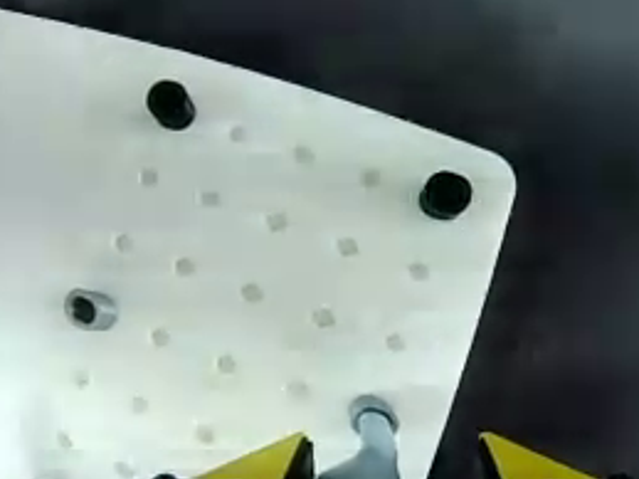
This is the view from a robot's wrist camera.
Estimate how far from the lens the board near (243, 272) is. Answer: Approximately 13.9 cm
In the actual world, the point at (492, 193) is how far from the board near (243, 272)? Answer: Approximately 7.2 cm
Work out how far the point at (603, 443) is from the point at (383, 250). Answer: Approximately 9.0 cm
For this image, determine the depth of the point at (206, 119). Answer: Approximately 14.7 cm
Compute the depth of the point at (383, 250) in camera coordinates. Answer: Approximately 14.0 cm
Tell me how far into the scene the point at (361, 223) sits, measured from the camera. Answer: Approximately 14.1 cm
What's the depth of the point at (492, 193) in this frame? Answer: Approximately 14.2 cm
